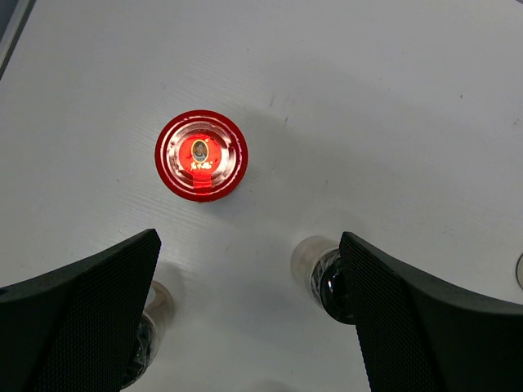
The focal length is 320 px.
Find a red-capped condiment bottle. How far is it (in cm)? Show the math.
Pixel: (201, 155)
Edge pixels: (159, 134), (242, 176)
Size in pixels = sqrt((242 - 159)^2 + (176 - 134)^2) = 93 px
Physical size ≈ 6.5 cm
Distance from the camera = focal length * physical size / size in pixels = 320 * 6.5 / 93 = 22.4 cm
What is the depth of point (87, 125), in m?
0.34
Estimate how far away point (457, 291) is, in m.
0.08
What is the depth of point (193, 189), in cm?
22.6
